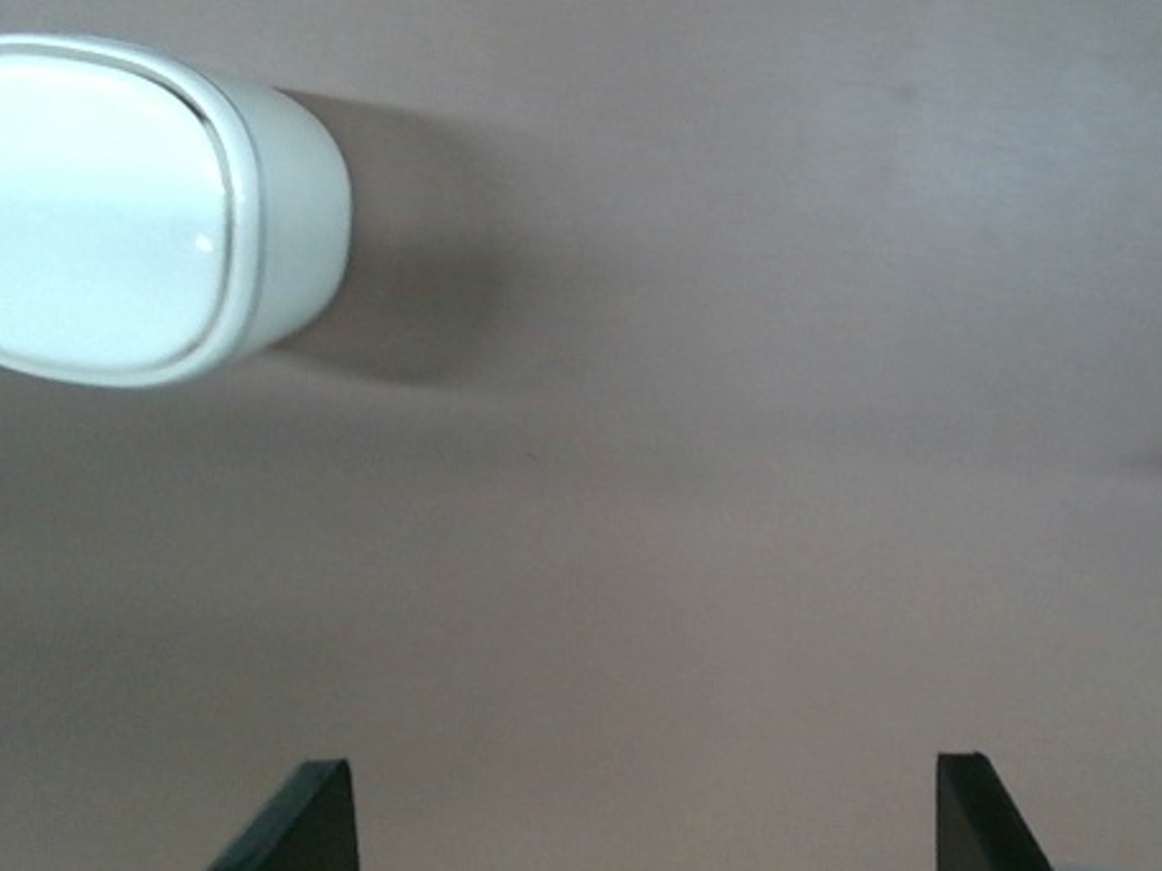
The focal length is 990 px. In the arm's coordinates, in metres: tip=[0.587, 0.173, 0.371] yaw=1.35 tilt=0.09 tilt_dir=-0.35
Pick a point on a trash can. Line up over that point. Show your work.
Trash can: pixel (108, 207)
Where the gripper would land: (709, 362)
Offset right in the picture ≈ -0.219 m
Offset up in the picture ≈ 0.086 m
Picture right, in the arm's axes = (cos(yaw), sin(yaw)) = (cos(1.35), sin(1.35)) = (0.219, 0.976)
Picture up, in the arm's axes = (-sin(yaw), cos(yaw)) = (-0.976, 0.219)
Move = offset right × picture right + offset up × picture up = -0.219 × (0.219, 0.976) + 0.086 × (-0.976, 0.219) = (-0.132, -0.195) m
Target = tip + move = (0.587, 0.173) + (-0.132, -0.195) = (0.455, -0.022) m
Distance to move = √((-0.132)² + (-0.195)²) = 0.235 m
Lined up before the move (within 0.02 m)? 0.235 ≥ 0.02, so no
